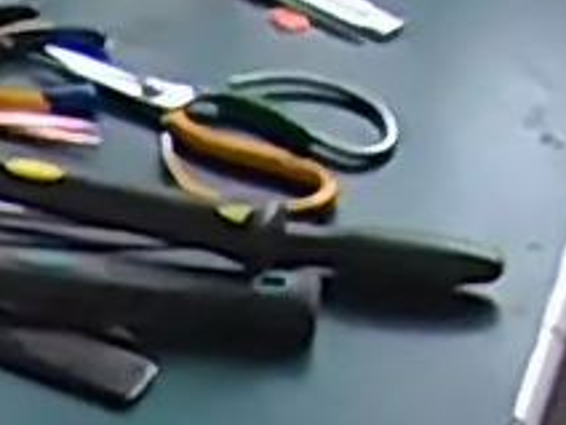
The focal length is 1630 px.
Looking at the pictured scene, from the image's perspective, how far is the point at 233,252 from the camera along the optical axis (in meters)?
0.66

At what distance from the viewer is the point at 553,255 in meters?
0.70

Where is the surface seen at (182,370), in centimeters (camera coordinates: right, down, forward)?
(-3.9, 6.1, 63.2)

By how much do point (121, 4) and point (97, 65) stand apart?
0.482 feet

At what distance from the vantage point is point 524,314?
0.68m

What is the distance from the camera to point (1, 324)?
0.65 m

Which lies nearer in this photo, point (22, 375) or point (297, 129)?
point (22, 375)

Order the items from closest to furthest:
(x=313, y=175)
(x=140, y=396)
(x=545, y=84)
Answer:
(x=140, y=396) → (x=313, y=175) → (x=545, y=84)

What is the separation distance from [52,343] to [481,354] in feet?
0.57

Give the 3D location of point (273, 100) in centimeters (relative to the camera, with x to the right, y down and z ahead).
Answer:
(-0.5, -5.5, 78.9)

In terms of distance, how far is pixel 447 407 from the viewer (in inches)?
25.22

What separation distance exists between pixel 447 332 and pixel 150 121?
0.608 feet

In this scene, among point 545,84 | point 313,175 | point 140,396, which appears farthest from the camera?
point 545,84

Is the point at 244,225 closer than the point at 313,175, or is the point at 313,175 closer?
the point at 244,225

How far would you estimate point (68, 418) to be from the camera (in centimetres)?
61.7

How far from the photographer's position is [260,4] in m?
0.88

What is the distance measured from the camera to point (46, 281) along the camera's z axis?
65.0 cm

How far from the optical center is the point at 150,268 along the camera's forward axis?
0.67 m

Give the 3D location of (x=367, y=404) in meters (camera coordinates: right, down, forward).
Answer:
(0.032, 0.074, 0.634)

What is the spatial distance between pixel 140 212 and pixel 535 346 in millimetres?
169

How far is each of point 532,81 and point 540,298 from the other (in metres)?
0.18

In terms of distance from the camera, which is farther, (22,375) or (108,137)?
(108,137)

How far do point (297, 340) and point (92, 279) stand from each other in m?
0.09
